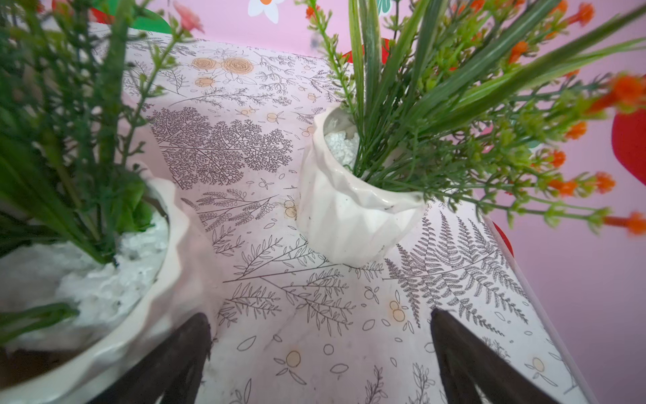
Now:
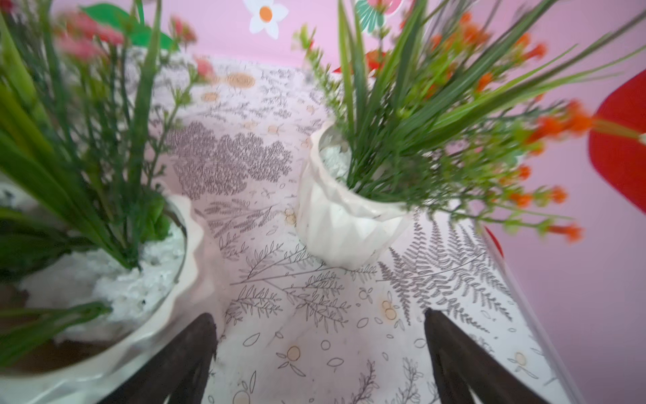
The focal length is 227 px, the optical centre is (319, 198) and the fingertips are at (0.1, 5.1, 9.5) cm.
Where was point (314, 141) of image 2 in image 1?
[318, 124]
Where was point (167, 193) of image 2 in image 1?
[147, 175]
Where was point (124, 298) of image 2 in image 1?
[95, 298]
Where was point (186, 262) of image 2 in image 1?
[167, 257]
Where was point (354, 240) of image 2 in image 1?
[362, 234]
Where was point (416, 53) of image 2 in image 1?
[443, 12]
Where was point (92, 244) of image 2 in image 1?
[58, 235]
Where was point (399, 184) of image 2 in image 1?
[416, 171]
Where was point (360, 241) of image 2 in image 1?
[368, 235]
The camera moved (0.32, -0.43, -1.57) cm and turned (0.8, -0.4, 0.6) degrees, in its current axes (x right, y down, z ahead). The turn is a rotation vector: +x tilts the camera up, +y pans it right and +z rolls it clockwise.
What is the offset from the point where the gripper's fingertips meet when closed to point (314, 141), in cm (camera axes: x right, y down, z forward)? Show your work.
Same point in image 1: (318, 124)
Lens distortion: small
Without the rotation = (318, 124) rotated by (-0.8, 0.4, -0.6) degrees = (319, 127)
Disparity in y = 127 - 141 = -14 px
Pixels from centre = 127 - 198 = -71 px
Depth = (focal length * move down - pixels from centre * move ahead) / disparity = (227 * (-0.43) - (-71) * (-1.57)) / (-14) = (-97.61 - 111.47) / (-14) = -209.08 / (-14) = 14.9 cm
Right of the camera ≈ -0.3 cm
Down from the camera ≈ -3.5 cm
Offset = (right, down, depth) - fingertips = (-0.3, -3.5, 14.9) - (0.1, 5.1, 9.5) = (-0.4, -8.6, 5.4) cm
Would closing now pinch that exact spot? no
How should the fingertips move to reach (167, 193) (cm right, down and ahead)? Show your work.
Same point in image 1: (147, 175)
Lens distortion: small
Without the rotation = (147, 175) rotated by (-0.8, 0.4, -0.6) degrees = (149, 180)
Disparity in x = 149 - 167 = -18 px
Pixels from centre = 149 - 319 = -170 px
Depth = (focal length * move right - pixels from centre * move ahead) / disparity = (227 * 0.32 - (-170) * (-1.57)) / (-18) = (72.64 - 266.9) / (-18) = -194.26 / (-18) = 10.8 cm
Right of the camera = (x - centre x) * depth / focal length = (167 - 319) * 10.8 / 227 = -7.2 cm
Down from the camera = (y - centre y) * depth / focal length = (193 - 198) * 10.8 / 227 = -0.2 cm
Offset = (right, down, depth) - fingertips = (-7.2, -0.2, 10.8) - (0.1, 5.1, 9.5) = (-7.3, -5.3, 1.3) cm
Would closing now pinch that exact spot? no
